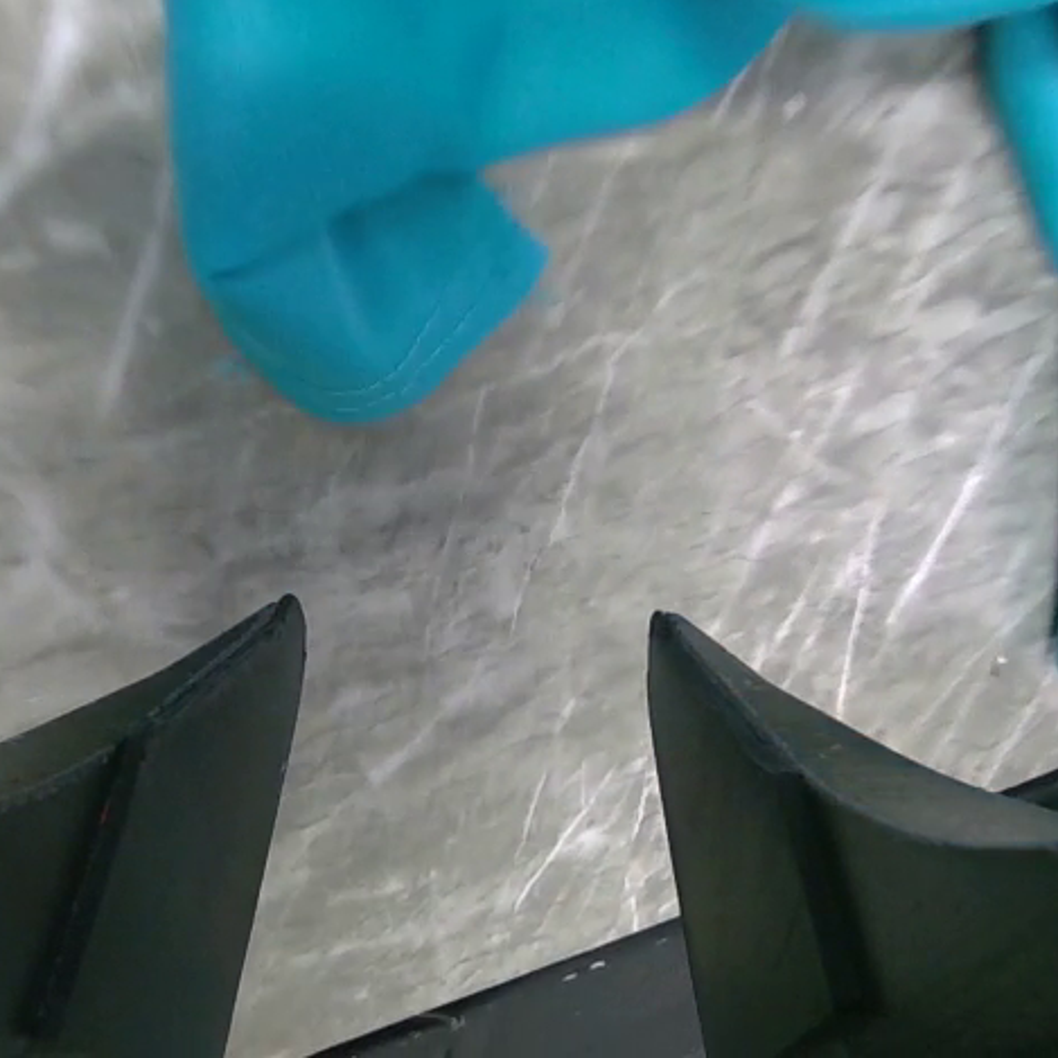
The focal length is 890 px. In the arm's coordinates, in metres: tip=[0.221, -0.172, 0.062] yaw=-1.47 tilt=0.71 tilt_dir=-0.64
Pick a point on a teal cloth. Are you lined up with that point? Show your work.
Teal cloth: pixel (344, 104)
Going straight down, the gripper lands at: (363, 527)
Gap right in the image ≈ -0.008 m
Gap up in the image ≈ 0.082 m
Image right, in the arm's axes = (cos(yaw), sin(yaw)) = (cos(-1.47), sin(-1.47)) = (0.101, -0.995)
Image up, in the arm's axes = (-sin(yaw), cos(yaw)) = (0.995, 0.101)
Move = gap right × image right + gap up × image up = -0.008 × (0.101, -0.995) + 0.082 × (0.995, 0.101) = (0.081, 0.016) m
Goal = tip + move = (0.221, -0.172) + (0.081, 0.016) = (0.302, -0.156) m
Length of the move = √(0.081² + 0.016²) = 0.083 m
Lined up (within 0.02 m)? 0.083 ≥ 0.02, so no
